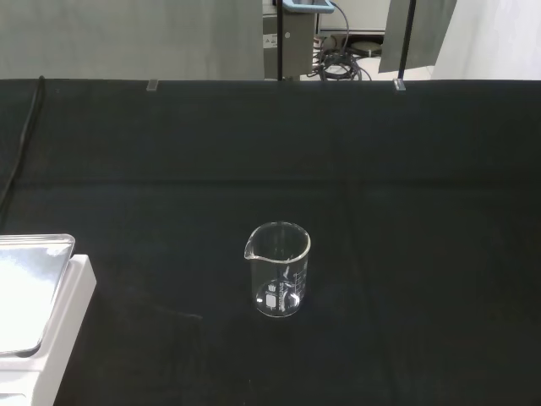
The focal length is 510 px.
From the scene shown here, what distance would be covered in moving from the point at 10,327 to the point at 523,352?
1.814ft

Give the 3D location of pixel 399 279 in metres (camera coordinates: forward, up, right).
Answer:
(0.665, -0.097, 0.163)

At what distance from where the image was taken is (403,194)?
796 mm

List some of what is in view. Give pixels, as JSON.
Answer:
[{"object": "beaker", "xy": [279, 270]}]

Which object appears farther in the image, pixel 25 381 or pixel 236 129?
pixel 236 129

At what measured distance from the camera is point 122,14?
167.8cm

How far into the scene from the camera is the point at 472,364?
0.575 metres

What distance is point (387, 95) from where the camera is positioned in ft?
3.373

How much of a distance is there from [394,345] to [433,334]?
0.051 meters

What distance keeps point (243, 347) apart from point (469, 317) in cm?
27.2

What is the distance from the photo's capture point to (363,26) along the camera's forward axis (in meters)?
2.624

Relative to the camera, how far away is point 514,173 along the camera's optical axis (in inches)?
33.09

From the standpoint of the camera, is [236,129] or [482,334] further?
[236,129]

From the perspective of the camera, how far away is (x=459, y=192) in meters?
0.801

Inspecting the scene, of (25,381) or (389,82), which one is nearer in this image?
(25,381)

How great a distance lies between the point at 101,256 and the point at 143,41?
1.250 meters

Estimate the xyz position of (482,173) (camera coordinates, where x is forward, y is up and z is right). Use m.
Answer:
(0.840, 0.049, 0.338)

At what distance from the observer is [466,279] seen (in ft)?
2.191
